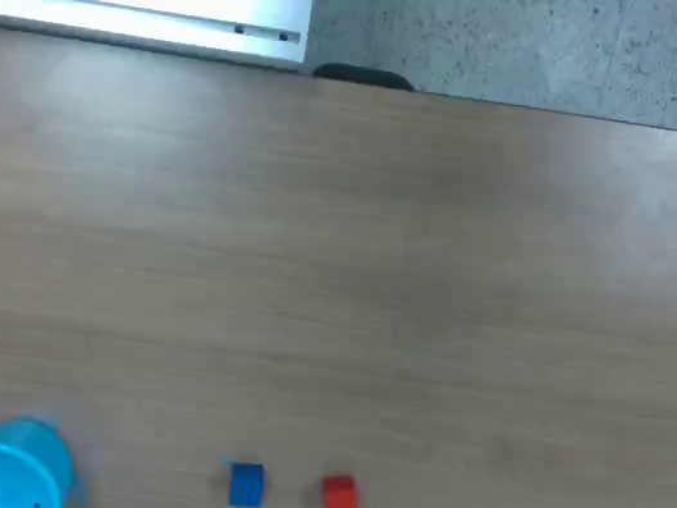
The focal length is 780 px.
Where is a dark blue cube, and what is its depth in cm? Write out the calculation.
Location: (246, 474)
Edges: (246, 463), (246, 507)
Size in the image = 507 - 463 = 44 px
True size ≈ 3.5 cm
Distance from the camera = focal length · true size / size in the image = 780 · 3.5 / 44 = 62.0 cm
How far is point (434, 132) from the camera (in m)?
0.588
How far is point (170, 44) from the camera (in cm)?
53.0
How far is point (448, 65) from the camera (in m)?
1.233
